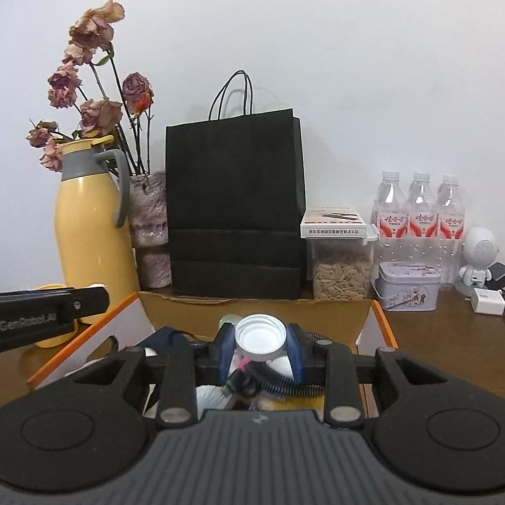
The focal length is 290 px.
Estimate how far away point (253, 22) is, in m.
0.468
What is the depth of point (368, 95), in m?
0.471
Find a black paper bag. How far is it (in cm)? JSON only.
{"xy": [233, 172], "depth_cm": 47.7}
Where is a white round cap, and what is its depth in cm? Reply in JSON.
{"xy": [259, 333], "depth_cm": 13.1}
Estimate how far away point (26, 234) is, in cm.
84.3
